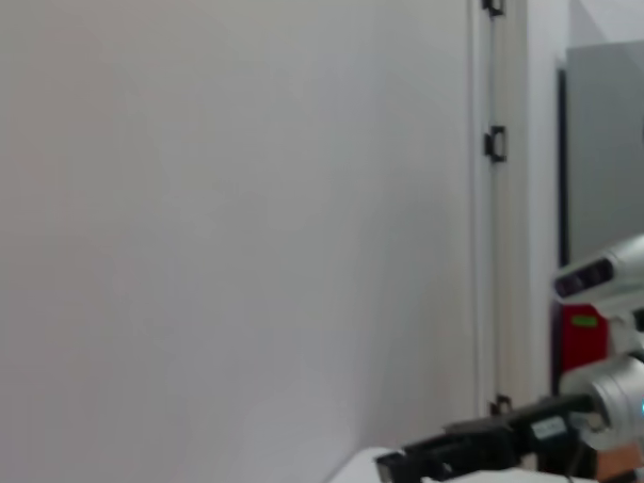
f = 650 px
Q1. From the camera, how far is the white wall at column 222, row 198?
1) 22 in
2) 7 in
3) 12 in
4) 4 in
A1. 1

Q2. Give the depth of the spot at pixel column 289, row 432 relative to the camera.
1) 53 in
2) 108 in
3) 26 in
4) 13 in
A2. 3

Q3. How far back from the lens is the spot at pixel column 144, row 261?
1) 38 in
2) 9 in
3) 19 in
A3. 3

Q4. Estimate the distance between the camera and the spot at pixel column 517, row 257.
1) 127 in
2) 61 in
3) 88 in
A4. 2

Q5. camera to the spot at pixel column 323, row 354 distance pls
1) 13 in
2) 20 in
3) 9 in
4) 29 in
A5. 4

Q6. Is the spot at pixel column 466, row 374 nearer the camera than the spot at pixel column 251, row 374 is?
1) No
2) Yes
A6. 1

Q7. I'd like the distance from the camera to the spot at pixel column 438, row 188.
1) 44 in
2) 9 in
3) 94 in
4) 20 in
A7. 1

